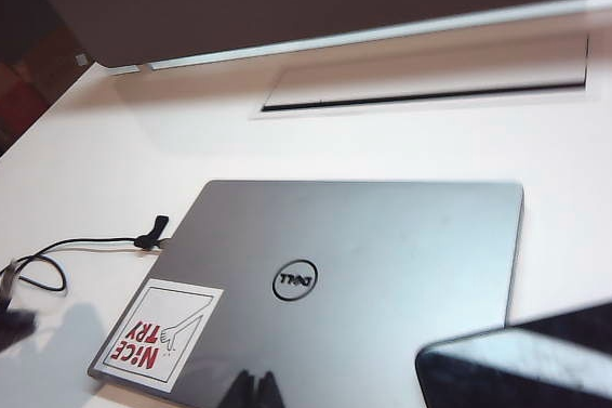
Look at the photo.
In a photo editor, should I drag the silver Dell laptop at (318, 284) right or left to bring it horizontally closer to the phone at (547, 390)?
right

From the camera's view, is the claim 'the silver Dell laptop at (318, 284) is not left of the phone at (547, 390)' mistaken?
yes

